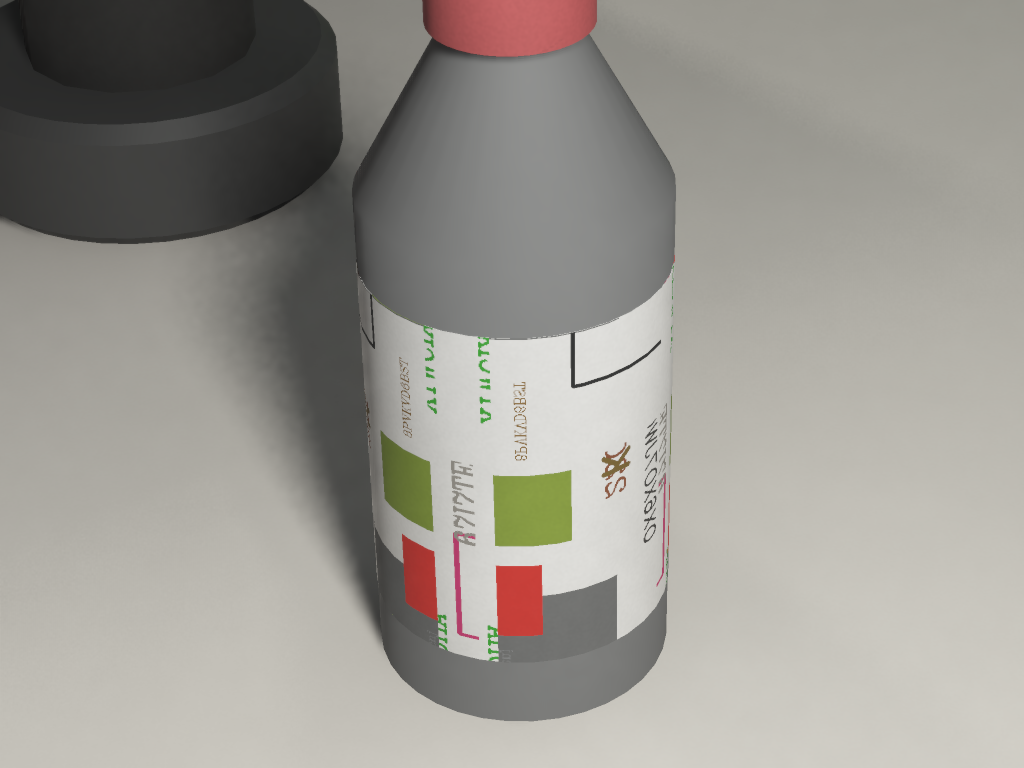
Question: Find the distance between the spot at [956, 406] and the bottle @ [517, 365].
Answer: That's roughly 0.168 meters.

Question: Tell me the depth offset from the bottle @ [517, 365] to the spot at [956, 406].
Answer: Approximately 0.133 meters.

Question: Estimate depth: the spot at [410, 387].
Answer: The camera is 0.416 meters from the spot at [410, 387].

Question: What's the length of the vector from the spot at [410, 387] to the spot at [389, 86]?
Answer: Roughly 0.280 meters.

